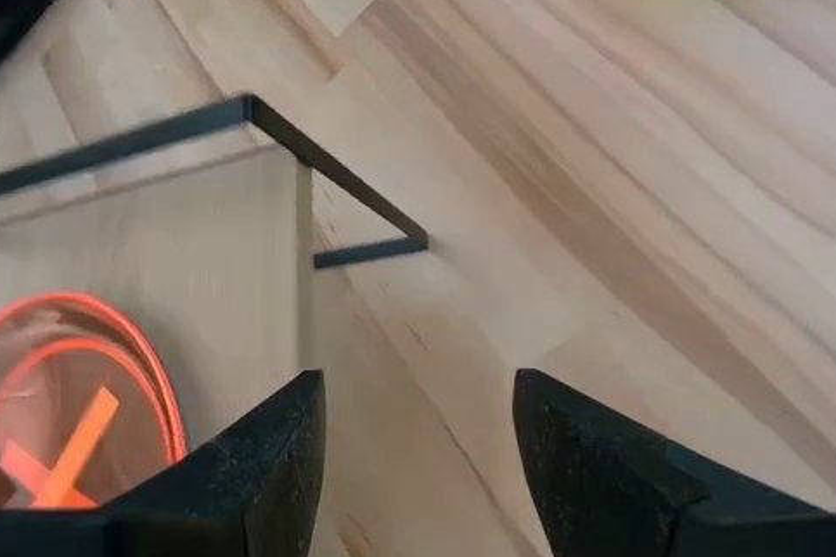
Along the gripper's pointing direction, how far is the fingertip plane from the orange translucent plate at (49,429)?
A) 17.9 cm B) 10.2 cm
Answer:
B
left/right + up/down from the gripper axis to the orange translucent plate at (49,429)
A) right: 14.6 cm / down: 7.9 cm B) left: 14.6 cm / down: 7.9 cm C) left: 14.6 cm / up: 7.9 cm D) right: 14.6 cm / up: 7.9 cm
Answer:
B
